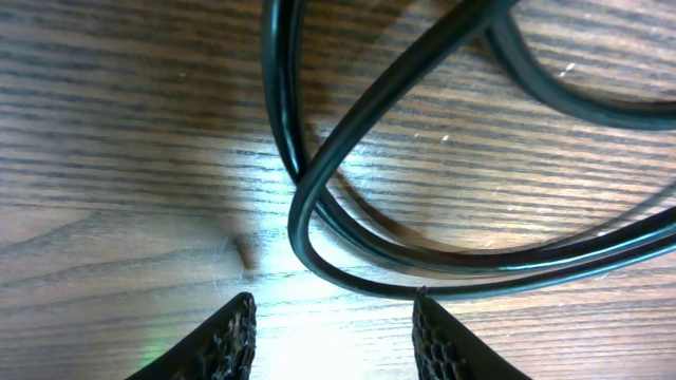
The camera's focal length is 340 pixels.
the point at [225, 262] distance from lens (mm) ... 95
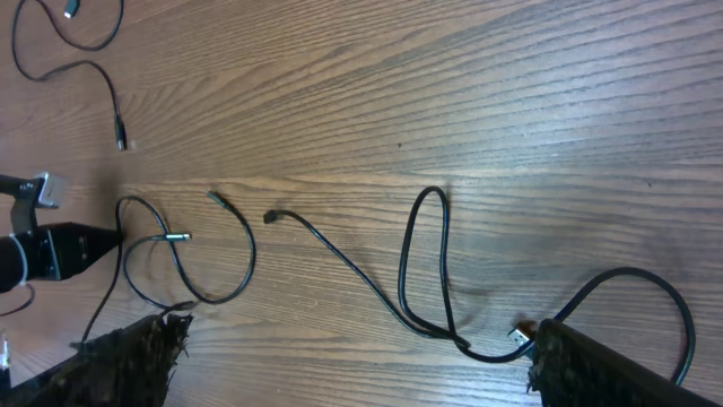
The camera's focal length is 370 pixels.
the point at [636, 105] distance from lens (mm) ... 245
